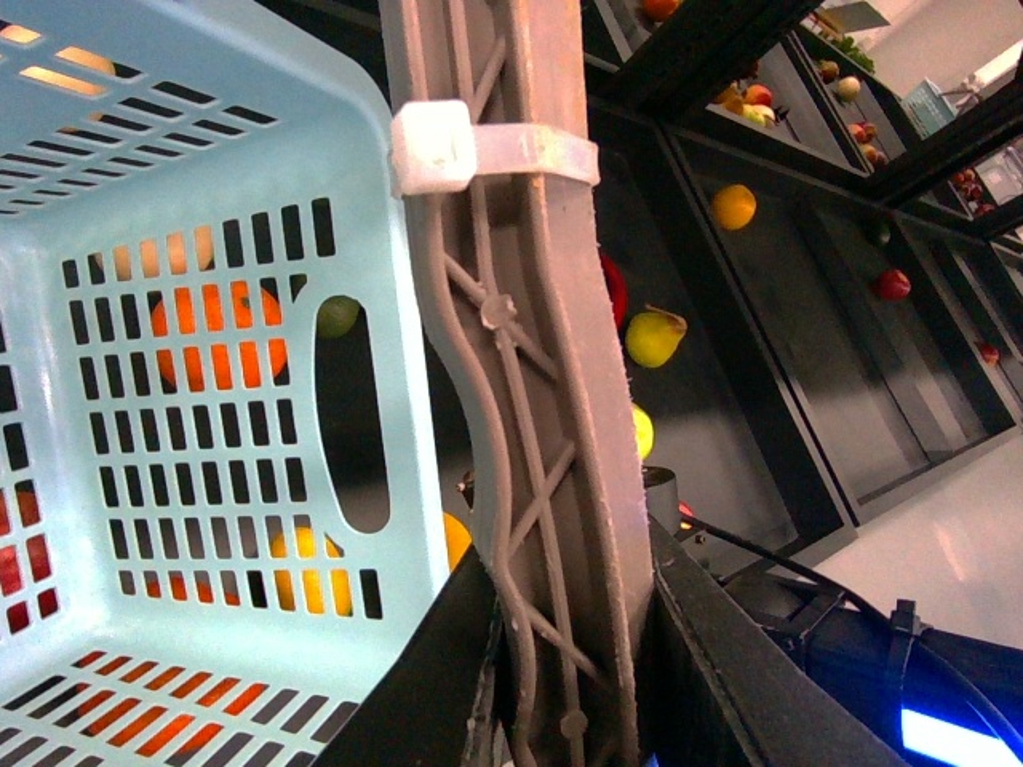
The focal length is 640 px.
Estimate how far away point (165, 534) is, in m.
0.312
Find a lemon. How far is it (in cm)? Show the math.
Pixel: (656, 334)
Edge pixels: (639, 364), (665, 312)
Size in the image = sqrt((665 - 639)**2 + (364 - 312)**2) = 58 px
Physical size ~ 7.2 cm
Distance = focal length * physical size / size in the image = 640 * 7.2 / 58 = 79.4 cm
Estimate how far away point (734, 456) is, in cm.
86.3
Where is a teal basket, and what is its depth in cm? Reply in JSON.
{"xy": [203, 614], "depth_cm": 31.0}
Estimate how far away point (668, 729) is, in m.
0.076
